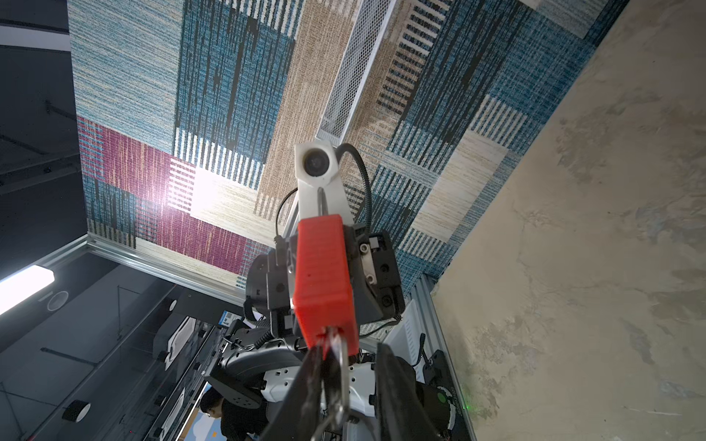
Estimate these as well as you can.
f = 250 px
camera depth of the surface at (x=635, y=16) ... 0.369 metres.
nearest pick (the surface at (x=99, y=228), the surface at (x=355, y=96)) ... The surface at (x=355, y=96).
farther from lens, the surface at (x=506, y=347) or the surface at (x=341, y=275) ... The surface at (x=506, y=347).
